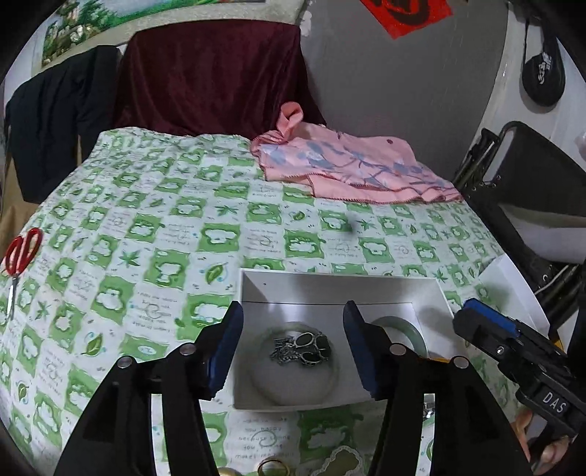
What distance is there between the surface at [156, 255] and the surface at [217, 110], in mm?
Approximately 370 mm
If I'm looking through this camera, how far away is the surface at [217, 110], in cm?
Approximately 39.8 cm
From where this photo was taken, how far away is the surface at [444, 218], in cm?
Approximately 39.3 cm
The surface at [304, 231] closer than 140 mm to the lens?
No
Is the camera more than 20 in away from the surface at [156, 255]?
No
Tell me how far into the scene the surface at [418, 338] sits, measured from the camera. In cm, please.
Approximately 18.1 cm
